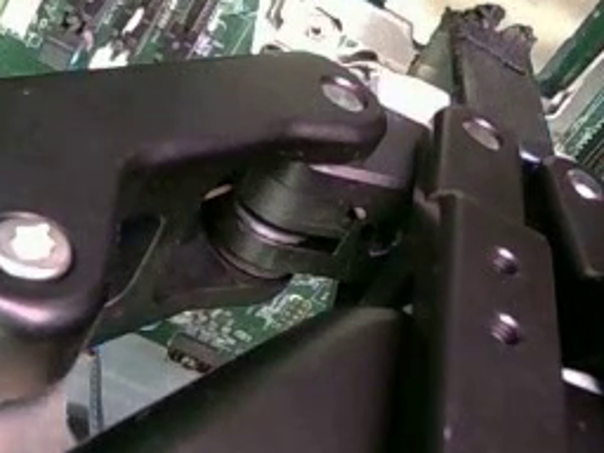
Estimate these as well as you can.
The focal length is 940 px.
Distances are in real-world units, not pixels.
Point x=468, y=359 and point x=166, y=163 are 3.4 cm apart.
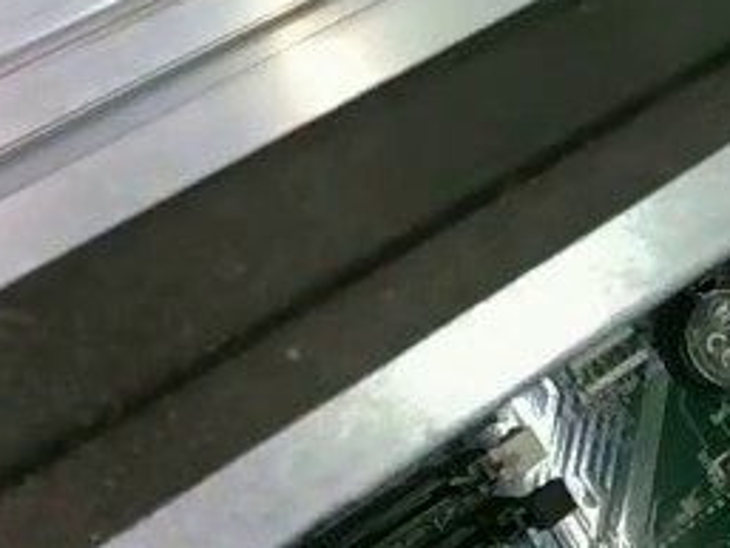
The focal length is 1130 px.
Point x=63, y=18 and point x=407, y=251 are 19.0 cm apart.
